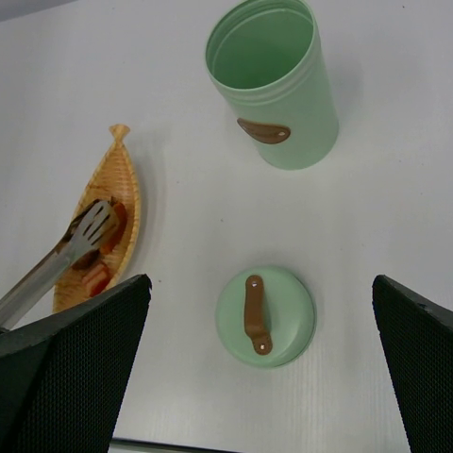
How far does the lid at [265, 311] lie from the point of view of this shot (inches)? 14.9 in
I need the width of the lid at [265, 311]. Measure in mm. 105 mm
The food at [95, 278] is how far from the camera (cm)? 46.0 cm
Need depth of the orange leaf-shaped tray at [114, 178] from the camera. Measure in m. 0.495 m
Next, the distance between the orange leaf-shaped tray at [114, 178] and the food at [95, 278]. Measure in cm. 13.5 cm
